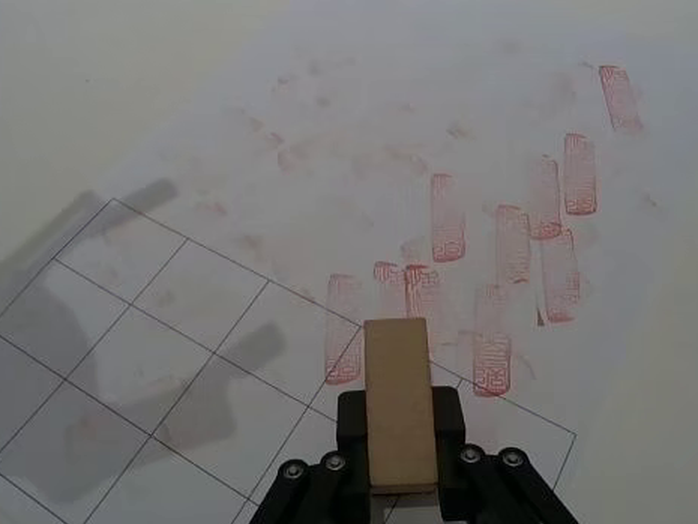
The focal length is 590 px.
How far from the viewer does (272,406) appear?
0.19 m

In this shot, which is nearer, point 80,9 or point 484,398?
point 484,398

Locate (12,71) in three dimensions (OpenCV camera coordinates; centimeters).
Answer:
(-15.0, -8.5, 27.1)

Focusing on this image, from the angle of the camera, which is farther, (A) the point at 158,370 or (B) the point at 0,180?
(B) the point at 0,180

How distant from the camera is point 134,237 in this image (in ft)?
0.74

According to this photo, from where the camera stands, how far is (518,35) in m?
0.24

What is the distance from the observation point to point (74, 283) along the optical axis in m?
0.22

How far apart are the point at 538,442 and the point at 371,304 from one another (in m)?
0.07

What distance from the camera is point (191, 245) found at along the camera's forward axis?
219mm

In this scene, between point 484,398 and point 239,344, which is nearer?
point 484,398

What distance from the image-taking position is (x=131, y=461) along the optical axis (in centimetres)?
18.9

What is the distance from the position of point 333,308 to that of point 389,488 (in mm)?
65

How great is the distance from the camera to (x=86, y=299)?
0.22 m

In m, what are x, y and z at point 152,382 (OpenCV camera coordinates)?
(-0.065, 0.040, 0.200)

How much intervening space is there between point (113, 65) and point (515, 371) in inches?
8.36

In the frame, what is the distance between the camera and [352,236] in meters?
0.21

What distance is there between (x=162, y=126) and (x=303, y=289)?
9.7cm
